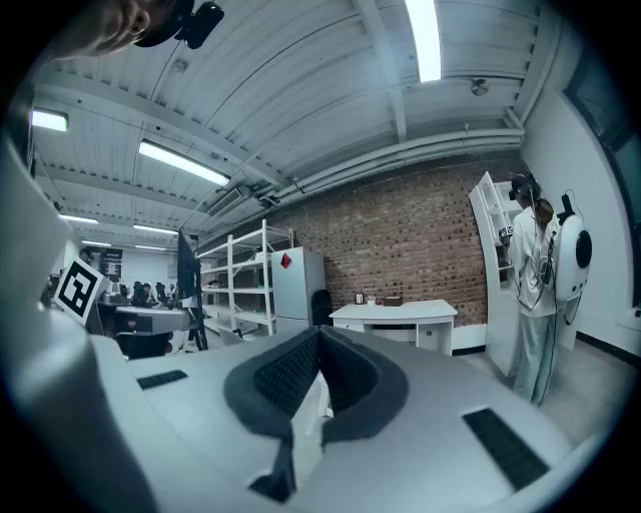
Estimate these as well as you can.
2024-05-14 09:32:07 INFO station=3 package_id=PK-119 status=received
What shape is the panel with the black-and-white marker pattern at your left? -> It is square, tilted at an angle.
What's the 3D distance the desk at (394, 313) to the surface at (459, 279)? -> 0.93 meters
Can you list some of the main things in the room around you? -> Desk, fridge, shelves, brick wall, ceiling lights, people
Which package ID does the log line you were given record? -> PK-119
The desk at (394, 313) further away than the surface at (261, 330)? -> No
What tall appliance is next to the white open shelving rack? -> A fridge
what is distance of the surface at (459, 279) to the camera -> 1.36 meters
